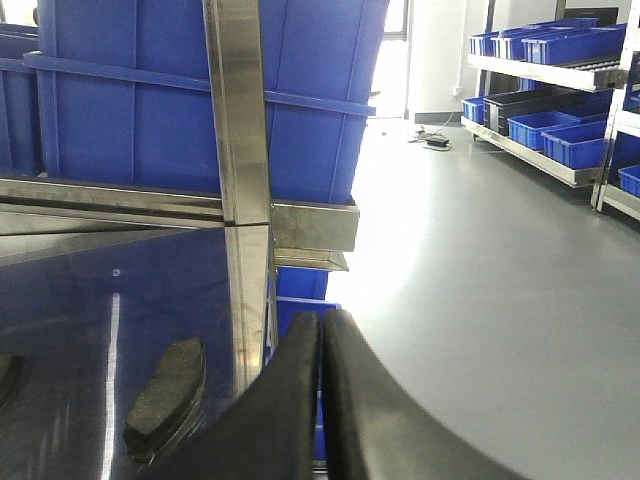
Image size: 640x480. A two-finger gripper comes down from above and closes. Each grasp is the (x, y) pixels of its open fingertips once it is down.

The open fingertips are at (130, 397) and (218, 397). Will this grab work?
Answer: Yes

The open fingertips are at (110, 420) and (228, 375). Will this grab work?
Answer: Yes

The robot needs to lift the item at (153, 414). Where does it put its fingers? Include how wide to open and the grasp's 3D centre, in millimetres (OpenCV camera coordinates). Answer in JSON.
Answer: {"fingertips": [[135, 393], [215, 395]], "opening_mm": 58, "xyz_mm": [-103, 122, 358]}

